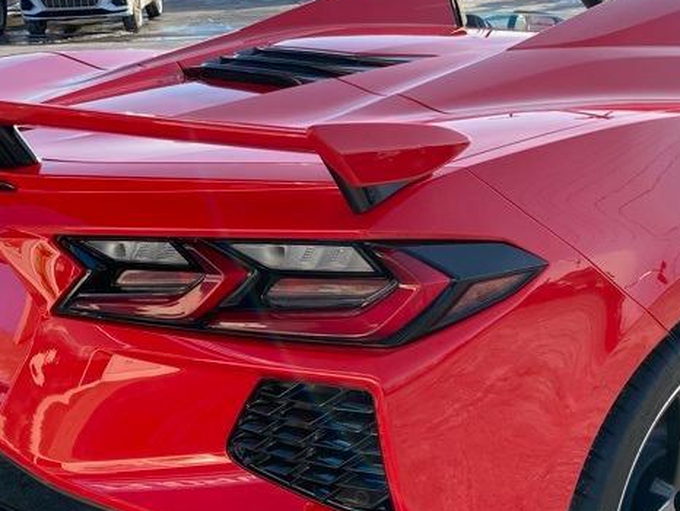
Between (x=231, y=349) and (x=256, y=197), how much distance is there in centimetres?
21

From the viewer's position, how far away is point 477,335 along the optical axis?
1527mm

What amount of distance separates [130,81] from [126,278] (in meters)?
1.14

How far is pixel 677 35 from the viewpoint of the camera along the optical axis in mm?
2409

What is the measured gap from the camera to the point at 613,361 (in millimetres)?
1673

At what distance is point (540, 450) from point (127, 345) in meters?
0.61

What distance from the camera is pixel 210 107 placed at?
2.27m

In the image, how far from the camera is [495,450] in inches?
62.2

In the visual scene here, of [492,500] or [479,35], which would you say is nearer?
[492,500]

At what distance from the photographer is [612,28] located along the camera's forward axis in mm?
2396

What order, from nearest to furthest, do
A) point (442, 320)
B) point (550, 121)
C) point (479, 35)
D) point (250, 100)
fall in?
point (442, 320) < point (550, 121) < point (250, 100) < point (479, 35)

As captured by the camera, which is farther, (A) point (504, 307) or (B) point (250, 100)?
(B) point (250, 100)

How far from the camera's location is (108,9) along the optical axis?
15646mm

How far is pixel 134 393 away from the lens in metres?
1.61

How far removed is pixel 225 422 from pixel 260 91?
103 cm

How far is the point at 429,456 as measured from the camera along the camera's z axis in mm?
1523

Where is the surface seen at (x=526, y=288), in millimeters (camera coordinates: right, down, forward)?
(261, 46, 1569)

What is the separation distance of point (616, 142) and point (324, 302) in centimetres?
60

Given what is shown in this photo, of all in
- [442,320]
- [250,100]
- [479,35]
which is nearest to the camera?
[442,320]

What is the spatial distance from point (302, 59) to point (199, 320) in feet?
4.12

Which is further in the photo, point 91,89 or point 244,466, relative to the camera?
point 91,89

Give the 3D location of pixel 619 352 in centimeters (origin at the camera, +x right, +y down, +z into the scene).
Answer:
(42, 15, 168)

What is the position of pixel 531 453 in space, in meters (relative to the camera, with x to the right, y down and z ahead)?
(0.28, 0.29, 1.62)
